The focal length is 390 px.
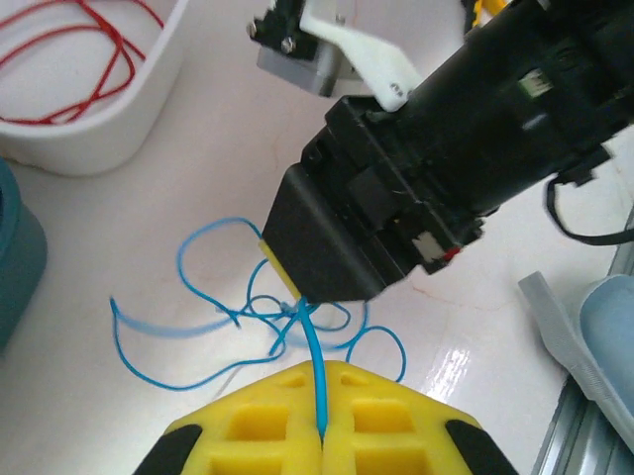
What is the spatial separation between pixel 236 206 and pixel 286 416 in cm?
20.4

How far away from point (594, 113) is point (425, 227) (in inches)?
2.25

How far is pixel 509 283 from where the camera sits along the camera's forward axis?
0.28 meters

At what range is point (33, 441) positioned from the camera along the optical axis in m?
0.19

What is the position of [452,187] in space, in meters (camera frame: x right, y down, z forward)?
(0.047, -0.017, 0.134)

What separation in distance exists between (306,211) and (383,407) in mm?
90

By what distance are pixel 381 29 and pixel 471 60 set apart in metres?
0.26

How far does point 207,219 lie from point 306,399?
199mm

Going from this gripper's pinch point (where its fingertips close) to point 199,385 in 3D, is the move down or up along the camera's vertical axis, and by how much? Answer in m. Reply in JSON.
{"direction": "down", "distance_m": 0.049}

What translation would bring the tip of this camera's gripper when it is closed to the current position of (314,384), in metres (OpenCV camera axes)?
(-0.002, -0.006, -0.019)

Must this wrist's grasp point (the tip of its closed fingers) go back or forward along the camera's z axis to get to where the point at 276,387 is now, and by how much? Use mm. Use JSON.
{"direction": "back", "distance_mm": 17}

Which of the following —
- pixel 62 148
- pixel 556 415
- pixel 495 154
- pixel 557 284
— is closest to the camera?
pixel 495 154

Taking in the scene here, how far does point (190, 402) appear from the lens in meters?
0.21

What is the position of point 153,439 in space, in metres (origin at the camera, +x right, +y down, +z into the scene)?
(-0.087, 0.108, 0.205)

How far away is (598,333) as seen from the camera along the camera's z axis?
0.776 feet

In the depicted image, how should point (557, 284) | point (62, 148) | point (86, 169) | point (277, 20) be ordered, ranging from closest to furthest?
point (277, 20) → point (62, 148) → point (86, 169) → point (557, 284)

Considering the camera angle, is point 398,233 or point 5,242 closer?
point 398,233

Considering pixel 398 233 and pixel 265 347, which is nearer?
pixel 398 233

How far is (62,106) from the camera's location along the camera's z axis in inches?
10.12

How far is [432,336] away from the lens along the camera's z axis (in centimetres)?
25.7

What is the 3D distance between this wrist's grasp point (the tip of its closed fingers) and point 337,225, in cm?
6.7

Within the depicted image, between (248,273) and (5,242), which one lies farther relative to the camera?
(248,273)

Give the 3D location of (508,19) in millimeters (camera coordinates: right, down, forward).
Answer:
(58, -66, 116)

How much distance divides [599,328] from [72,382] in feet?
1.01

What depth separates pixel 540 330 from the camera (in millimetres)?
263

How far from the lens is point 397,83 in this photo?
0.14m

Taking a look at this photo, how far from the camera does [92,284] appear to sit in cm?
22.6
